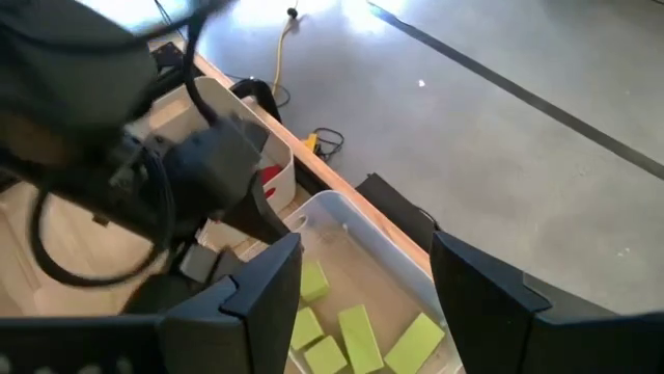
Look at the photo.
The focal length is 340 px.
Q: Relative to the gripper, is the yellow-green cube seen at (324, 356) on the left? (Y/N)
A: Y.
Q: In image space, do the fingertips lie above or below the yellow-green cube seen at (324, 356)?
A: Above.
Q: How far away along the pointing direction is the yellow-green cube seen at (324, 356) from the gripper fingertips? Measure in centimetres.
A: 14.4
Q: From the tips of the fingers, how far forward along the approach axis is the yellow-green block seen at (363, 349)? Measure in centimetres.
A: 15.5
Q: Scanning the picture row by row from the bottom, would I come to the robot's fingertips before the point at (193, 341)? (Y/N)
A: N.
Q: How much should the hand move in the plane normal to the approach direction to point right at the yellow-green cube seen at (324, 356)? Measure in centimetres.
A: left by 2.4 / down by 20.5
